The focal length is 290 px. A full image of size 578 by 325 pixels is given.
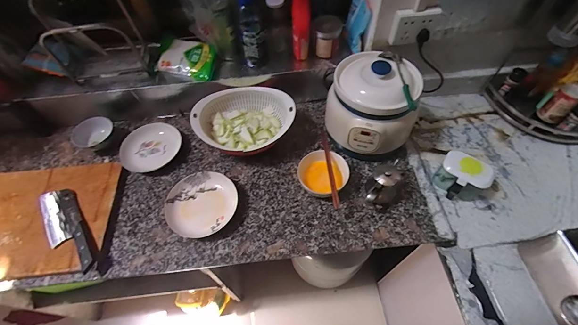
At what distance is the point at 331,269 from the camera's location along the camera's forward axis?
98.0 centimetres

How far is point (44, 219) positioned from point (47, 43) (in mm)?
462

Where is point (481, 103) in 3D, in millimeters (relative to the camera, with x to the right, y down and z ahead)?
(613, -187, 930)

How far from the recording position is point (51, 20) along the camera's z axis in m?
0.746

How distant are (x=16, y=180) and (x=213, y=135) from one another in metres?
0.531

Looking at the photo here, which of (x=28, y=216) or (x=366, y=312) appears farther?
(x=366, y=312)

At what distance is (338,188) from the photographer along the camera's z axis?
0.707 metres

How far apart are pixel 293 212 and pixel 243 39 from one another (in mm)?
470

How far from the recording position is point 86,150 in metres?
0.820

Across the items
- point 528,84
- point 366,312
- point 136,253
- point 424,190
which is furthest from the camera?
point 366,312

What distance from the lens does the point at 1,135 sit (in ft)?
2.843

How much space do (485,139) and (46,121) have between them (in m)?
1.300

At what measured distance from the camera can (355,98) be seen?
73.4 centimetres

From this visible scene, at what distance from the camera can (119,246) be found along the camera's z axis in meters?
0.698

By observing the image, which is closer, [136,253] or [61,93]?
[136,253]

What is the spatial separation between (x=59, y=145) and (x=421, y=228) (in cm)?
102.4

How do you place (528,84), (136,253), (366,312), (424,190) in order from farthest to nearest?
(366,312), (528,84), (424,190), (136,253)

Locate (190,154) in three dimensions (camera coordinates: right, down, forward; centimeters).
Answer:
(-28.2, -2.2, 83.7)

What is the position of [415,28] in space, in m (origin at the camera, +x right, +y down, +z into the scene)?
(0.317, -0.337, 0.732)

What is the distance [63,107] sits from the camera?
83.6 cm

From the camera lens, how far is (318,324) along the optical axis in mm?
1247

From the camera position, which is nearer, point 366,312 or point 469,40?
point 469,40

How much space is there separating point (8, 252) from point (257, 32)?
30.67 inches
